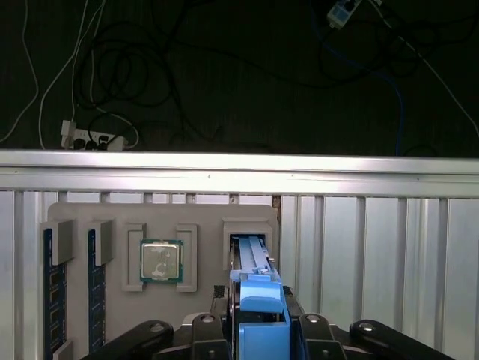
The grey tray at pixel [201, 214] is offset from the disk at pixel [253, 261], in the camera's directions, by 42 millimetres to the left, 18 millimetres up and 90 millimetres forward.
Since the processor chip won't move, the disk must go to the left in the image to meet it.
